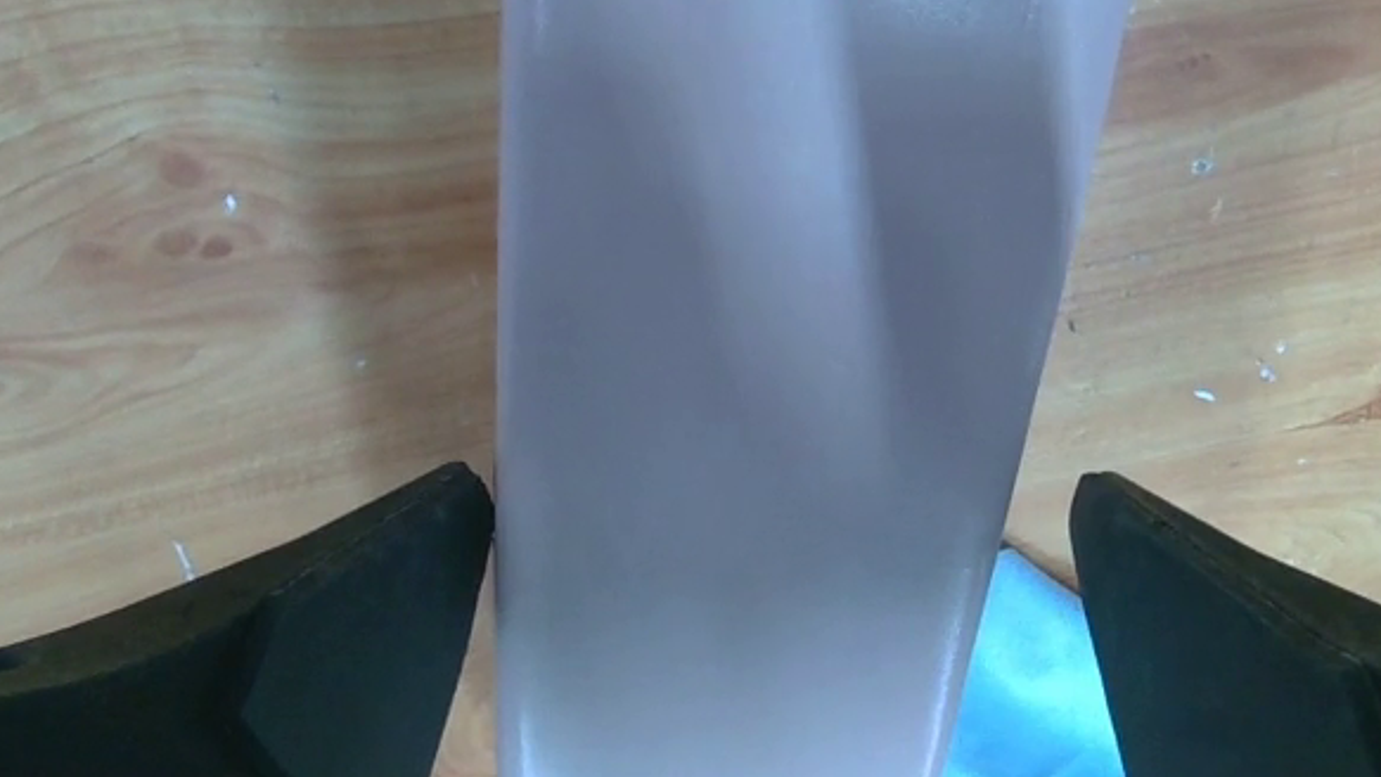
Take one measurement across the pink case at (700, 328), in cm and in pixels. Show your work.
Real span ≈ 6.6 cm
Endpoints: (501, 326), (1051, 333)
Span in pixels = √((1051 - 501)² + (333 - 326)²) = 550 px
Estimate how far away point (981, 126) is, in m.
0.114
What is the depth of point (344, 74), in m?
0.135
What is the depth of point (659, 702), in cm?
13.7
